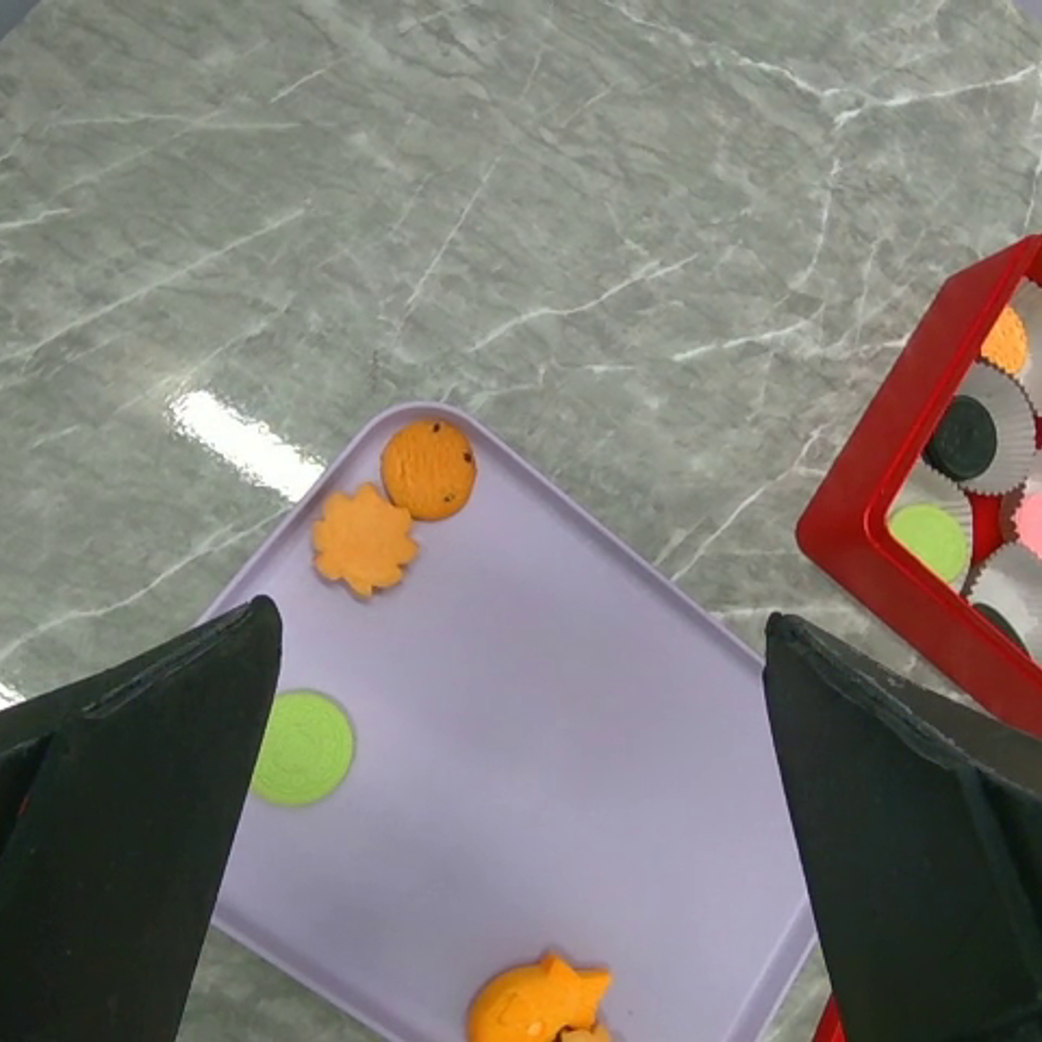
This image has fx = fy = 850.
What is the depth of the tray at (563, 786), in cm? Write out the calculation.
Physical span ≈ 22.4 cm
Edges: (333, 1002), (677, 591)
Apparent span = √((677 - 333)² + (1002 - 591)²) = 536 px
Depth = focal length × physical span / apparent span = 850 × 22.4 / 536 = 35.5 cm
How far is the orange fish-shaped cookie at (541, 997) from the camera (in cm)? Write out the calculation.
Physical span ≈ 5.4 cm
Edges: (476, 997), (602, 997)
Apparent span = 602 - 476 = 126 px
Depth = focal length × physical span / apparent span = 850 × 5.4 / 126 = 36.4 cm
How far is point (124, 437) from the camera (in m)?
0.339
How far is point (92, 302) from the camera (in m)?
0.340
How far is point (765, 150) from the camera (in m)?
0.449
